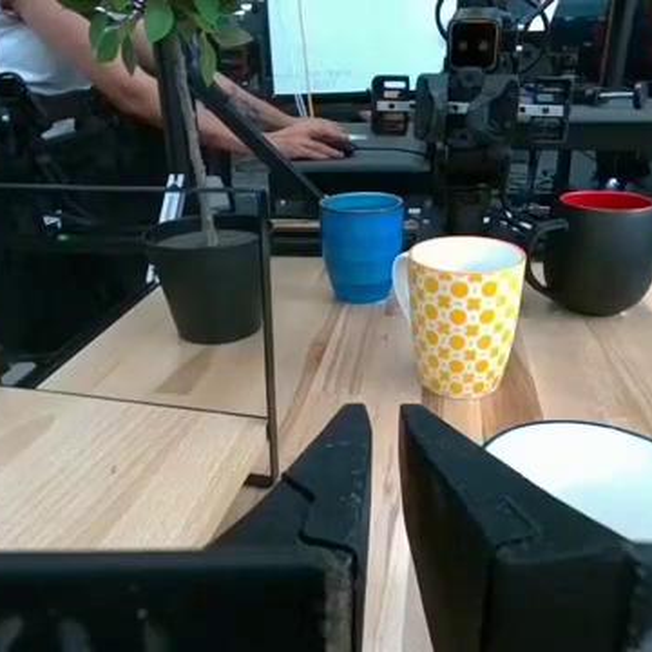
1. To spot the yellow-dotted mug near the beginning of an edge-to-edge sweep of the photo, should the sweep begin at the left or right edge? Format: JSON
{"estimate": "right"}
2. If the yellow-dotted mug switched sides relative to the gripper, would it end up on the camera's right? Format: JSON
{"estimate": "no"}
